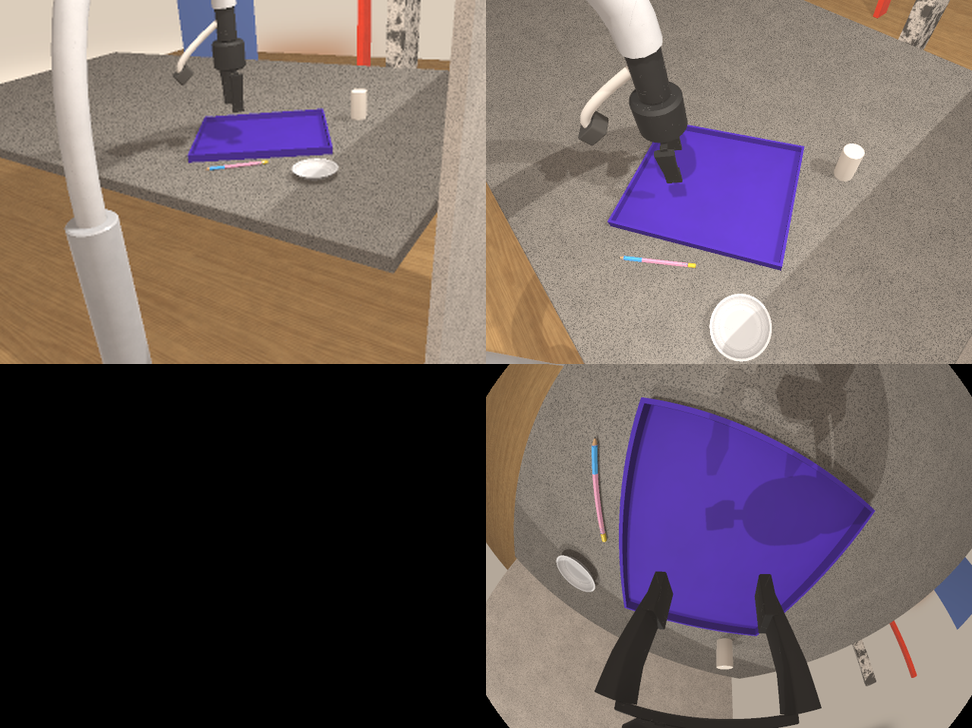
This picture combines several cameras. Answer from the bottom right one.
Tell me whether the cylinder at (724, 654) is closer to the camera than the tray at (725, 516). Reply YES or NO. NO
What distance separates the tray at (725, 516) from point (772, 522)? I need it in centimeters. 5.1 centimeters
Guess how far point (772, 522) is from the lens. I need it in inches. 7.4 inches
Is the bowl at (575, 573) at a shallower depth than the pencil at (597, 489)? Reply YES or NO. NO
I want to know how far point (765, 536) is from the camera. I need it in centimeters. 19.9 centimeters
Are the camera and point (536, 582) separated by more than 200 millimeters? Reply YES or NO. YES
